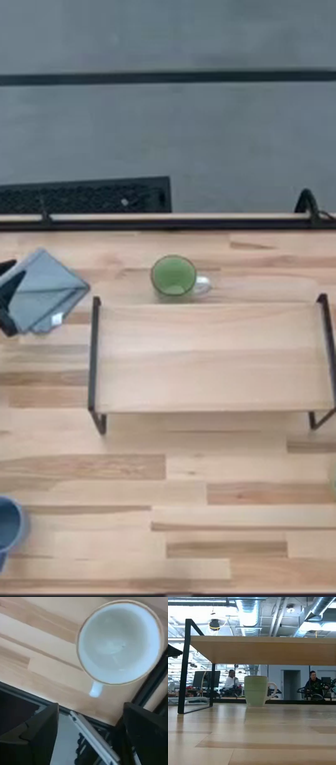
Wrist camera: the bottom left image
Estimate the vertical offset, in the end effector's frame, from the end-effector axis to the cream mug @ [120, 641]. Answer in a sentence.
In the end effector frame, the vertical misalignment between the approach axis and the cream mug @ [120, 641] is 2.8 centimeters up.
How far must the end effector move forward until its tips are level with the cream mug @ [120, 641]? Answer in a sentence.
Counting only the direction the gripper points, the cream mug @ [120, 641] is ahead of the jaw tips by 18.7 centimeters.
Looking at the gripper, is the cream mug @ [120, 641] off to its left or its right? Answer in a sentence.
Horizontally, the cream mug @ [120, 641] is offset from the gripper to the right.
